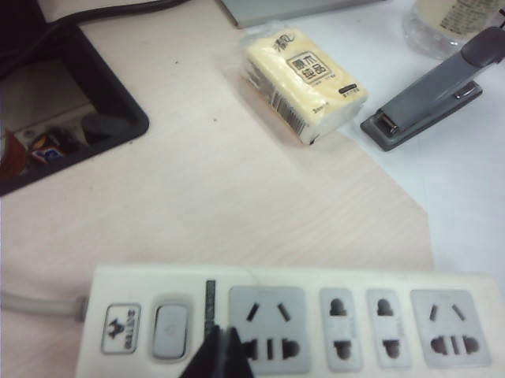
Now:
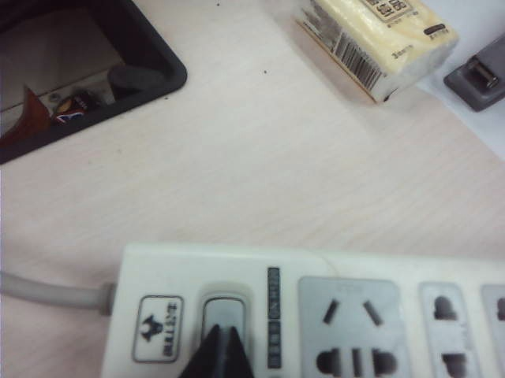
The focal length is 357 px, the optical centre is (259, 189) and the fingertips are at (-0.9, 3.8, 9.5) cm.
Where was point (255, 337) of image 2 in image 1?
[194, 333]
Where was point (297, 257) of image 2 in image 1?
[229, 272]
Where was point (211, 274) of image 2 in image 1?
[162, 287]
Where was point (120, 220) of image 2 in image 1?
[91, 245]
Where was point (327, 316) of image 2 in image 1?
[249, 316]
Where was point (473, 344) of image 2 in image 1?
[357, 333]
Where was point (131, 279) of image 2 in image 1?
[100, 292]
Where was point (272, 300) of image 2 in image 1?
[209, 305]
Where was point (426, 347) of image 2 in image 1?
[322, 336]
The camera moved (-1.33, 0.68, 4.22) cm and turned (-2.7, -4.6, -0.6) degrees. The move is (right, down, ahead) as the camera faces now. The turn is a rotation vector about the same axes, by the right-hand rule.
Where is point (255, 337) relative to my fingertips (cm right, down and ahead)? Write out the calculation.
Same point in image 1: (194, 333)
Lens distortion: small
Corrected for the turn = (194, 333) rotated by (2.7, 4.6, 0.6) degrees = (223, 312)
Disparity in x = 223 - 255 = -32 px
Pixels from centre = 223 - 259 = -36 px
Depth = (focal length * move right - pixels from centre * move ahead) / disparity = (357 * (-1.33) - (-36) * 4.22) / (-32) = (-474.81 - (-151.92)) / (-32) = -322.89 / (-32) = 10.1 cm
Right of the camera = (x - centre x) * depth / focal length = (255 - 259) * 10.1 / 357 = -0.1 cm
Down from the camera = (y - centre y) * depth / focal length = (337 - 189) * 10.1 / 357 = 4.2 cm
From the fingertips = (right, down, depth) - fingertips = (-0.1, 4.2, 10.1) - (-0.9, 3.8, 9.5) = (0.8, 0.4, 0.6) cm
Between the fingers? yes
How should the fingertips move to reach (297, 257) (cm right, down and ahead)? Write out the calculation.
Same point in image 1: (229, 272)
Lens distortion: small
Corrected for the turn = (229, 272) rotated by (2.7, 4.6, 0.6) degrees = (257, 254)
Disparity in x = 257 - 297 = -40 px
Pixels from centre = 257 - 259 = -2 px
Depth = (focal length * move right - pixels from centre * move ahead) / disparity = (357 * (-1.33) - (-2) * 4.22) / (-40) = (-474.81 - (-8.44)) / (-40) = -466.37 / (-40) = 11.7 cm
Right of the camera = (x - centre x) * depth / focal length = (297 - 259) * 11.7 / 357 = 1.2 cm
Down from the camera = (y - centre y) * depth / focal length = (257 - 189) * 11.7 / 357 = 2.2 cm
From the fingertips = (right, down, depth) - fingertips = (1.2, 2.2, 11.7) - (-0.9, 3.8, 9.5) = (2.1, -1.6, 2.2) cm
Between the fingers? no
